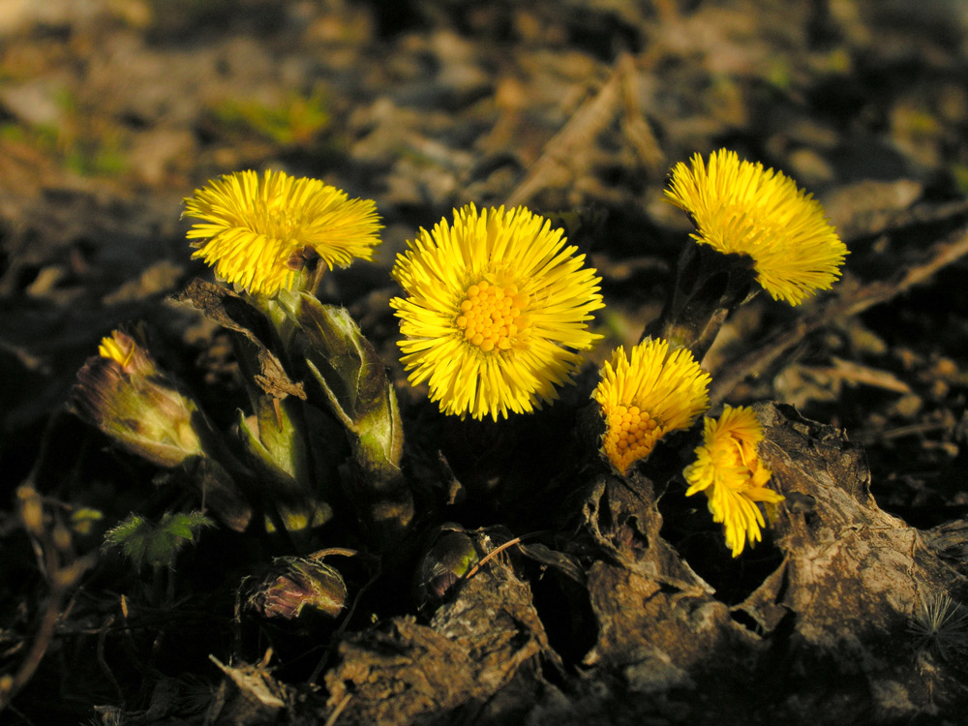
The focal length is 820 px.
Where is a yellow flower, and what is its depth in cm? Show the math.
Position in the image: (493, 311)
Edge pixels: (485, 415), (502, 208)
Size in pixels = √((502 - 485)² + (415 - 208)²) = 208 px
Real size ≈ 2.6 cm
Depth = focal length × real size / size in pixels = 820 × 2.6 / 208 = 10.2 cm
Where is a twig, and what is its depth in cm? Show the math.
Position in the image: (571, 138)
Edge pixels: (511, 206), (625, 65)
Size in pixels = √((625 - 511)² + (206 - 65)²) = 181 px
Real size ≈ 4.2 cm
Depth = focal length × real size / size in pixels = 820 × 4.2 / 181 = 19.0 cm
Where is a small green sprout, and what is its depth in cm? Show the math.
Position in the image: (156, 537)
Edge pixels: (105, 548), (214, 525)
Size in pixels = √((214 - 105)² + (548 - 525)²) = 111 px
Real size ≈ 1.4 cm
Depth = focal length × real size / size in pixels = 820 × 1.4 / 111 = 10.3 cm
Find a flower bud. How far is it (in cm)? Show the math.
Position in the image: (136, 404)
Edge pixels: (88, 358), (197, 455)
Size in pixels = √((197 - 88)² + (455 - 358)²) = 146 px
Real size ≈ 2.0 cm
Depth = focal length × real size / size in pixels = 820 × 2.0 / 146 = 11.2 cm
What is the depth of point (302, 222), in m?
0.10
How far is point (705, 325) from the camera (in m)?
0.11
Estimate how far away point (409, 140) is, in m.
0.22
